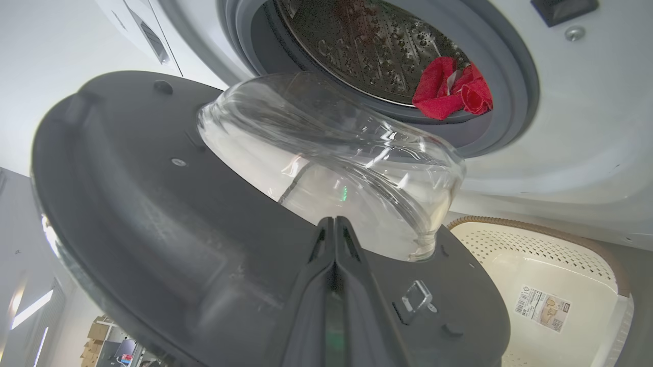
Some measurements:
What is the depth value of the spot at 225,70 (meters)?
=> It's 0.335 m away.
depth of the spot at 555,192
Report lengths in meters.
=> It's 0.293 m away.
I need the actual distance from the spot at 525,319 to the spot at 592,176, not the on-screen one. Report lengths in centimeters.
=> Just about 38.4 cm.
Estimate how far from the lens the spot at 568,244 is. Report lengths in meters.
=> Depth: 0.366 m.
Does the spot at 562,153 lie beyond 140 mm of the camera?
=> yep
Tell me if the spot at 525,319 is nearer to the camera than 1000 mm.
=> yep
